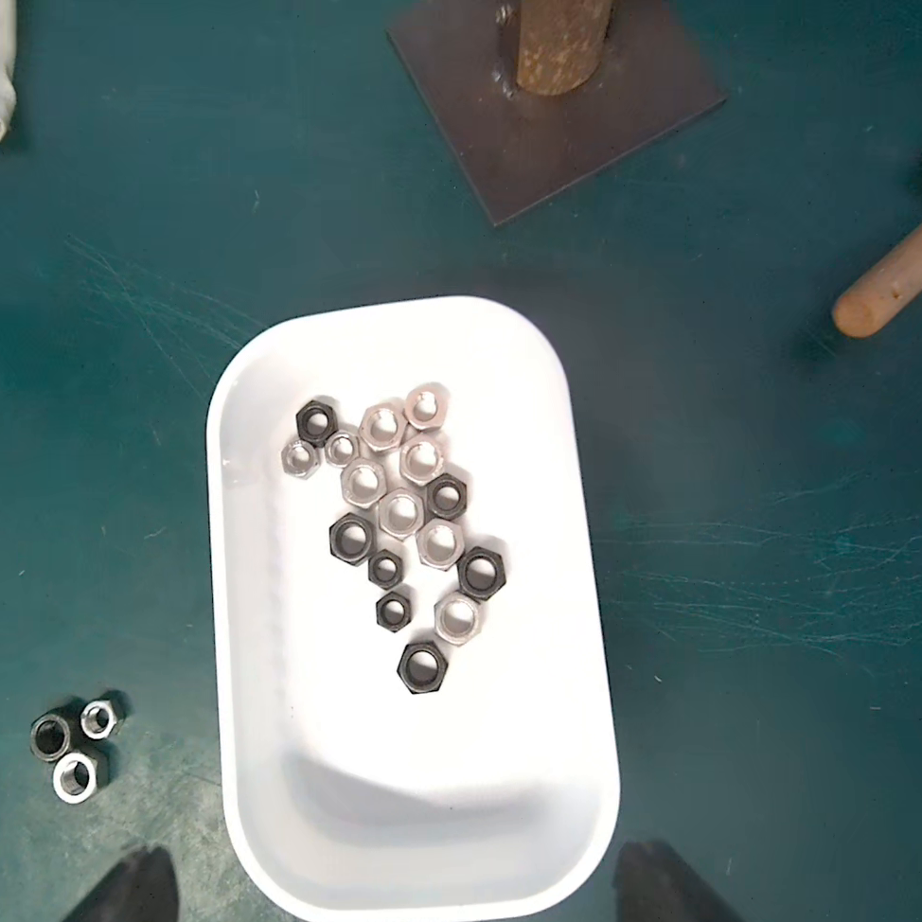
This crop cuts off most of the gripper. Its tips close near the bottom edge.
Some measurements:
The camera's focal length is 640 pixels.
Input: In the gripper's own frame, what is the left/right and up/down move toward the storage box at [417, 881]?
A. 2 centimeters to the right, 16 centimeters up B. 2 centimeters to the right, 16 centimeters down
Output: B. 2 centimeters to the right, 16 centimeters down
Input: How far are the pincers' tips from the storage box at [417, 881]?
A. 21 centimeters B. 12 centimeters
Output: A. 21 centimeters
